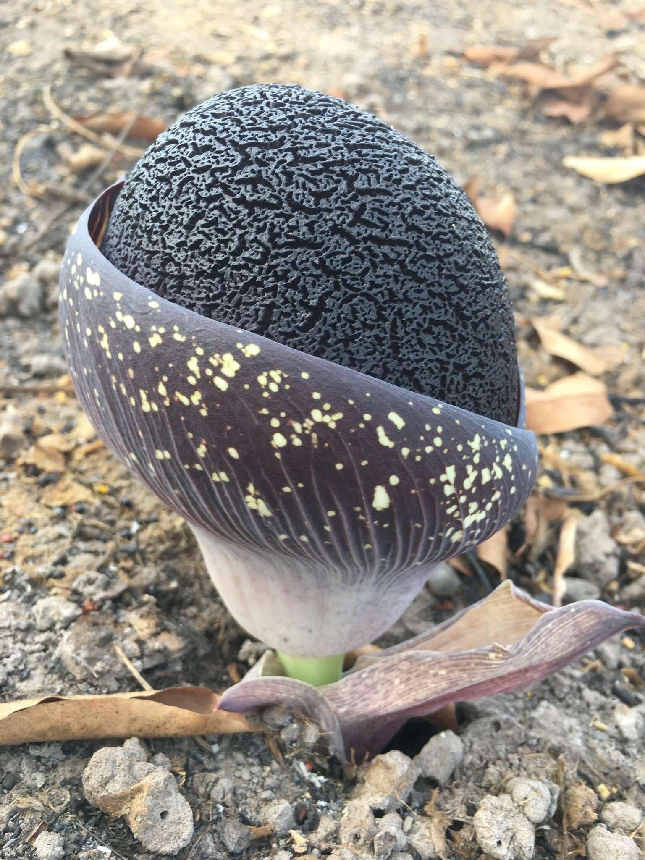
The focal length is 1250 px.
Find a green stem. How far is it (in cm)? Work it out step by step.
Location: (313, 668)
Edges: (282, 665), (342, 672)
Size in pixels = √((342 - 282)² + (672 - 665)²) = 60 px
True size ≈ 1.4 cm
Depth = focal length · true size / size in pixels = 1250 · 1.4 / 60 = 29.2 cm
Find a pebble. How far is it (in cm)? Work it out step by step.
Location: (139, 796)
Edges: (95, 753), (187, 844)
Size in pixels = √((187 - 95)² + (844 - 753)²) = 129 px
True size ≈ 2.5 cm
Depth = focal length · true size / size in pixels = 1250 · 2.5 / 129 = 24.2 cm
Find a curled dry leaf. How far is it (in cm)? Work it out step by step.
Location: (576, 350)
Edges: (530, 323), (617, 366)
Size in pixels = √((617 - 530)² + (366 - 323)²) = 97 px
True size ≈ 3.2 cm
Depth = focal length · true size / size in pixels = 1250 · 3.2 / 97 = 41.2 cm
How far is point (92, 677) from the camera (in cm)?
27.4
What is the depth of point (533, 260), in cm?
46.8
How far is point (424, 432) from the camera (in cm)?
22.5
